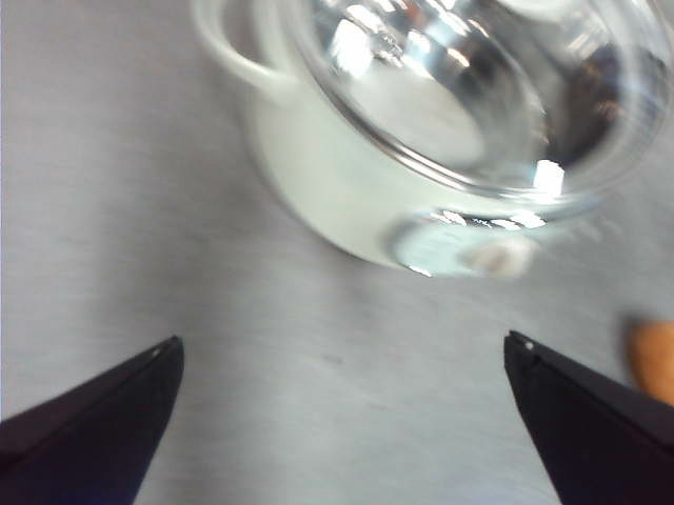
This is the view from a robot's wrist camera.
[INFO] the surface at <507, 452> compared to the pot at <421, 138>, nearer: surface at <507, 452>
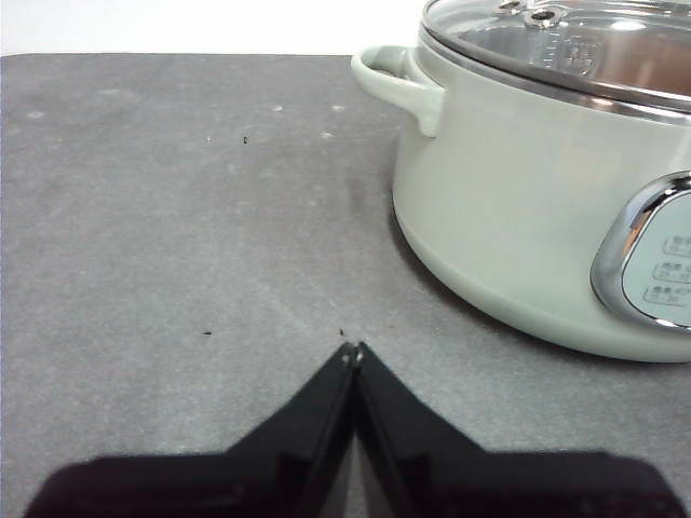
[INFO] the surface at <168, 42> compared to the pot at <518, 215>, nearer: pot at <518, 215>
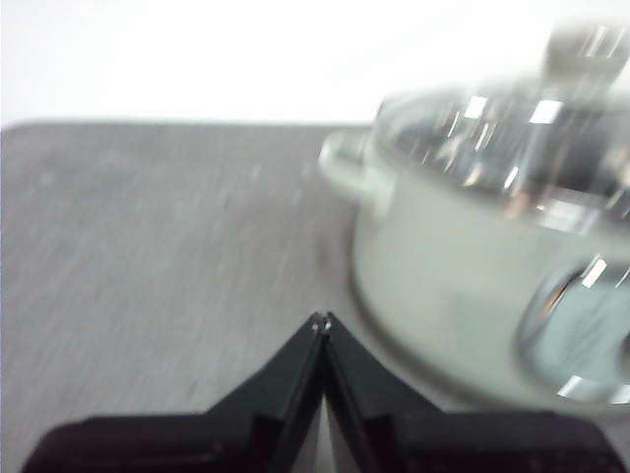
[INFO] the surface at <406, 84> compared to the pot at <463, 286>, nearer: pot at <463, 286>
